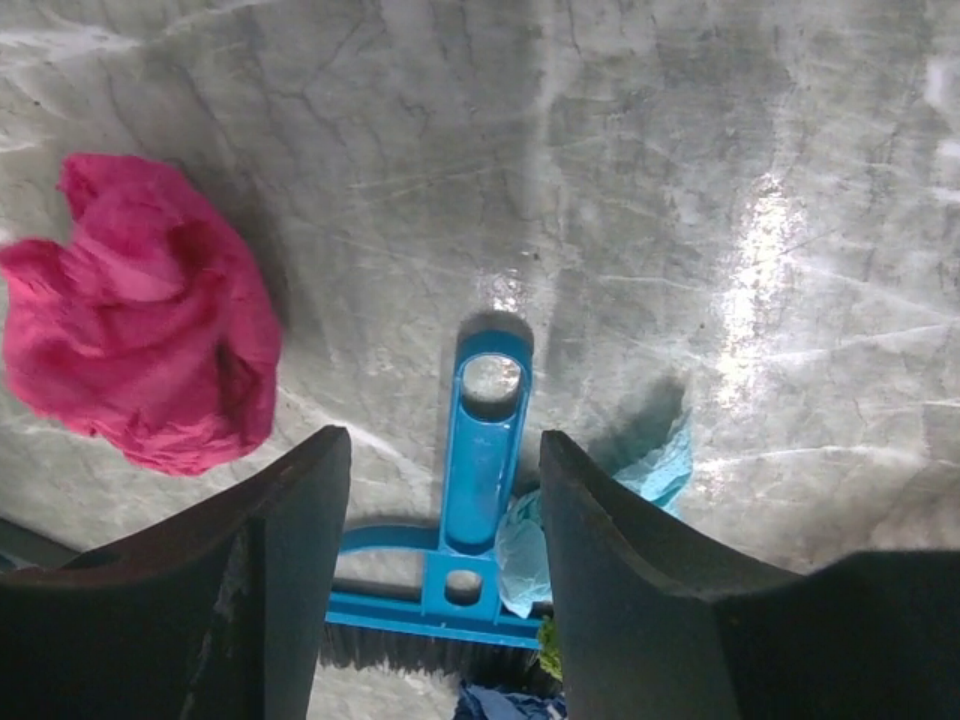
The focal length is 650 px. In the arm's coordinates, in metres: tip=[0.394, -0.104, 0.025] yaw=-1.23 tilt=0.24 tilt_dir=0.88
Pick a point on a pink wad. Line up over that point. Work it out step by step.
Pink wad: pixel (143, 333)
Where the gripper would land: (450, 397)
Offset right in the picture ≈ -0.055 m
Offset up in the picture ≈ 0.034 m
Picture right, in the arm's axes = (cos(yaw), sin(yaw)) = (cos(-1.23), sin(-1.23)) = (0.334, -0.942)
Picture up, in the arm's axes = (-sin(yaw), cos(yaw)) = (0.942, 0.334)
Move = offset right × picture right + offset up × picture up = -0.055 × (0.334, -0.942) + 0.034 × (0.942, 0.334) = (0.014, 0.063) m
Goal = tip + move = (0.394, -0.104) + (0.014, 0.063) = (0.408, -0.041) m
Distance to move = √(0.014² + 0.063²) = 0.065 m
Lined up to begin with (within 0.02 m)? 0.065 ≥ 0.02, so no
